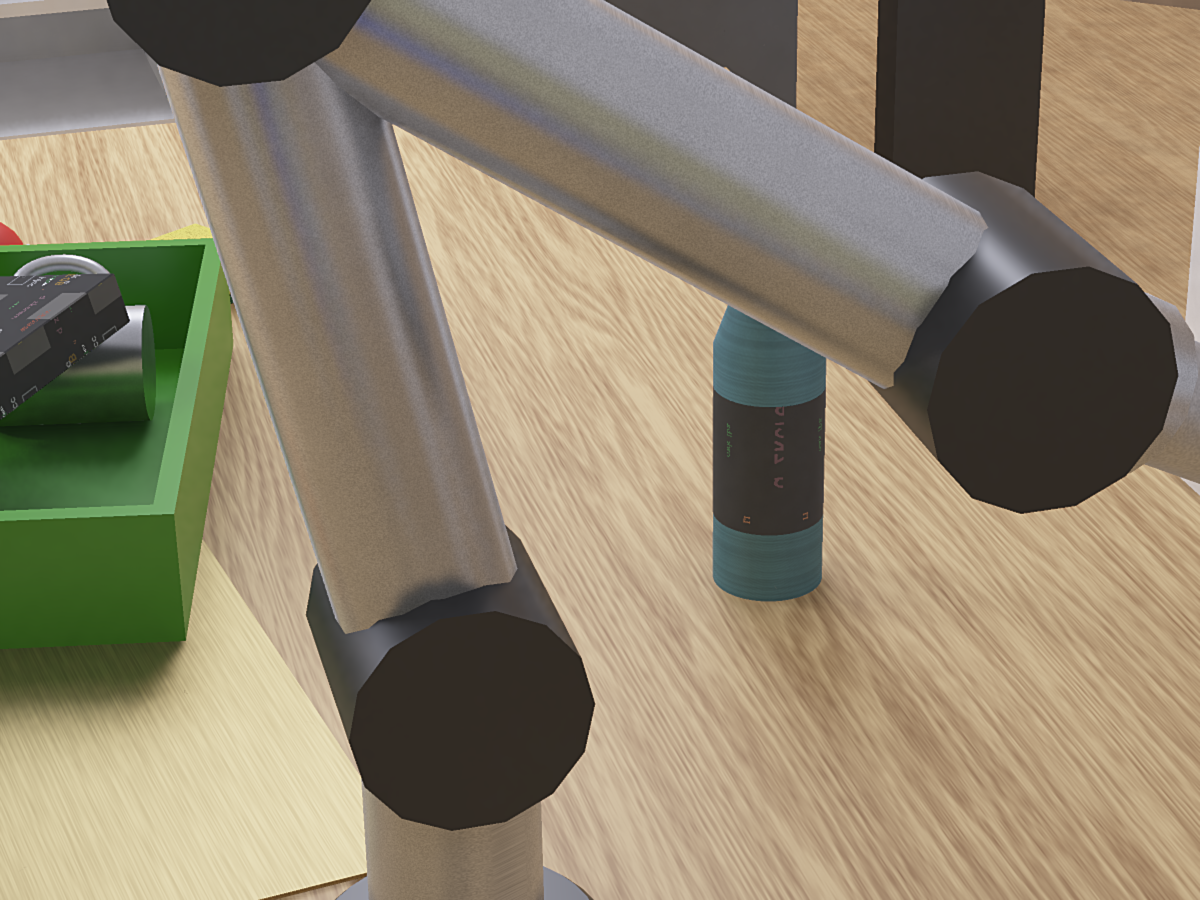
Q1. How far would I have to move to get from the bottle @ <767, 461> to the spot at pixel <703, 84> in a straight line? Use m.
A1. 0.50

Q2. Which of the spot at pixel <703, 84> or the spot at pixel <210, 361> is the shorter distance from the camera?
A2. spot at pixel <703, 84>

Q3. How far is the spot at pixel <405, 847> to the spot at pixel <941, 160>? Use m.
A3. 2.51

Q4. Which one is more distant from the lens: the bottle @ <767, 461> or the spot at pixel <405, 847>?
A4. bottle @ <767, 461>

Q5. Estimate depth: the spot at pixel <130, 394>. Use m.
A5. 1.63

